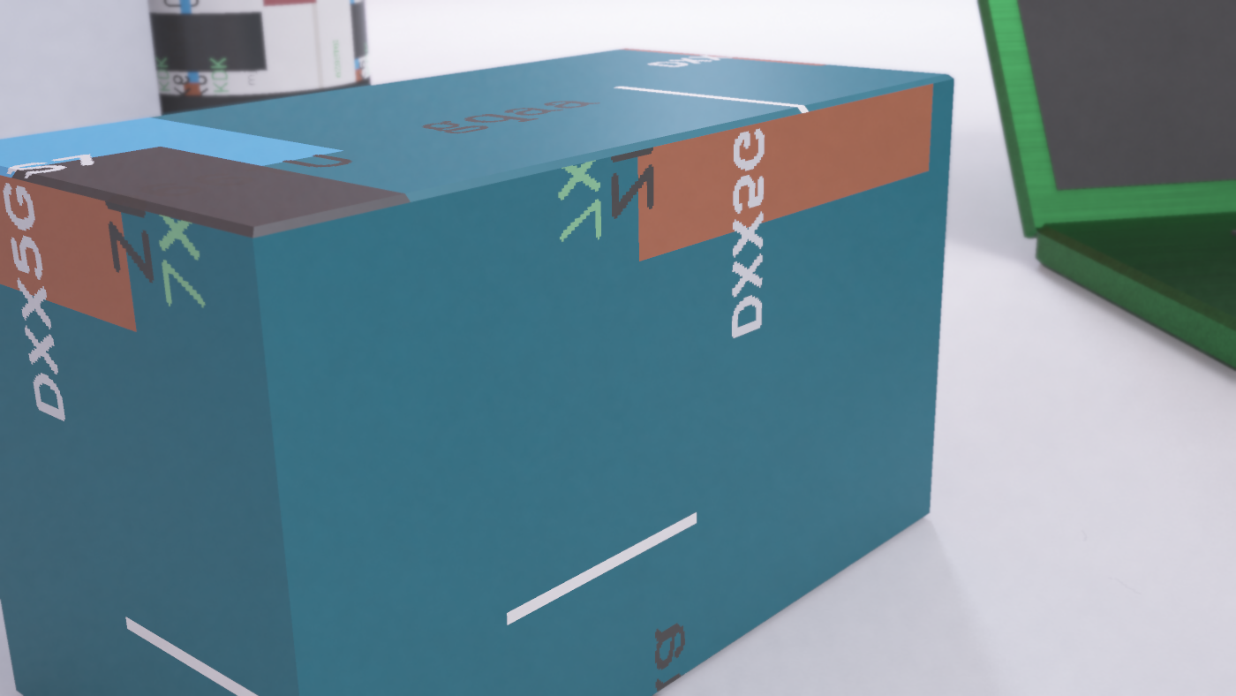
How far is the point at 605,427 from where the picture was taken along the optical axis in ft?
0.576

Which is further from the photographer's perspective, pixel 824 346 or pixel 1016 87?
pixel 1016 87

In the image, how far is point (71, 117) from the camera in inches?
16.75

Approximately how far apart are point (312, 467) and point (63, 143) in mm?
65

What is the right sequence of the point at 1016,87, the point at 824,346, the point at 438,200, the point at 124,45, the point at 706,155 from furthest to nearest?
the point at 124,45, the point at 1016,87, the point at 824,346, the point at 706,155, the point at 438,200

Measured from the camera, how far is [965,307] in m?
0.370

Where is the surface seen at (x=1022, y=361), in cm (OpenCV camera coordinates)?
(9.5, 0.3, 32.8)

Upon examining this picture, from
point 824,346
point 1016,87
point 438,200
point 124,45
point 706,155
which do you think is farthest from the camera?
point 124,45

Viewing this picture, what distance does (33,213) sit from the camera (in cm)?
15.9

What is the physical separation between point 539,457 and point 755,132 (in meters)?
0.054

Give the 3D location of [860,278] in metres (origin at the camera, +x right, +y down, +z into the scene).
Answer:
(0.037, -0.011, 0.215)

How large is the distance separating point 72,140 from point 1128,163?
325mm

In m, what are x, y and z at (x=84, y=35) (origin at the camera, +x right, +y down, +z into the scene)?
(-0.164, -0.096, 0.432)

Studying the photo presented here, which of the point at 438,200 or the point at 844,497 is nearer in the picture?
the point at 438,200

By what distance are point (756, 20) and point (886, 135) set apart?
94.9 centimetres

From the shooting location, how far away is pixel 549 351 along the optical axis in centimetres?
16.5

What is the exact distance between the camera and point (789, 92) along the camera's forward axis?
208 mm

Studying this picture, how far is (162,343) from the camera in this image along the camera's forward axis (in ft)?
0.482

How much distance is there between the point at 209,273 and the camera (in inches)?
5.40

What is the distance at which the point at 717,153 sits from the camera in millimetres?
182

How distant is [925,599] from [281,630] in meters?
0.113

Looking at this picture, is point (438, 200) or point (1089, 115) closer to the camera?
point (438, 200)

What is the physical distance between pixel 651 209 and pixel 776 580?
0.227 ft
